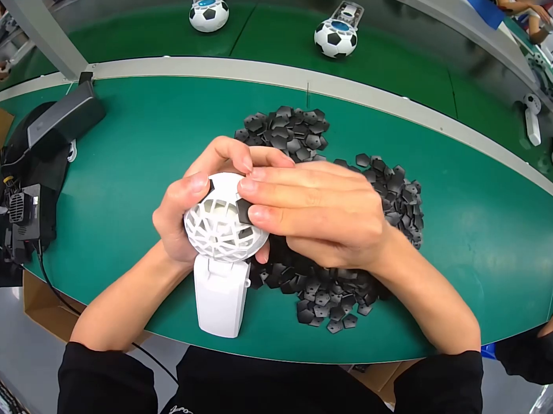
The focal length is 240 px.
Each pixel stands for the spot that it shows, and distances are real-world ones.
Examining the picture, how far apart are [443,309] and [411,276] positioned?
0.063 m

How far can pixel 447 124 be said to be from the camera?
318 mm

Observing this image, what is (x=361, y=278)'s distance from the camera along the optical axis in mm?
249

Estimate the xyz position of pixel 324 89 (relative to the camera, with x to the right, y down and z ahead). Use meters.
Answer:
(0.066, -0.165, 0.306)

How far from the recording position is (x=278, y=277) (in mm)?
258

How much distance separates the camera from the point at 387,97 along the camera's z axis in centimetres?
31.9

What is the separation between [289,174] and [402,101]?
28.8 cm

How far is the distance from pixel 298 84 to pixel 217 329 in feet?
1.045

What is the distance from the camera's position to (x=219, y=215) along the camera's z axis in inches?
5.65

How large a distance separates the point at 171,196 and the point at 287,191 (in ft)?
0.237

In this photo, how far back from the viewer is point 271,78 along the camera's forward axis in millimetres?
299

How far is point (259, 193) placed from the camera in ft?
0.468

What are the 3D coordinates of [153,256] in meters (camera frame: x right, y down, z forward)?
(-0.110, 0.044, 0.194)

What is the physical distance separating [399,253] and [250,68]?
0.307 meters

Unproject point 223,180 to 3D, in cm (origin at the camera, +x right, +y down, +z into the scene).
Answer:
(-3.4, -1.7, 15.4)

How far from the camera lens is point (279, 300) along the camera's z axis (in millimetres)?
261

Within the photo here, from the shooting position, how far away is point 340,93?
308mm

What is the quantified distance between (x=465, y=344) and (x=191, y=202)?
324mm
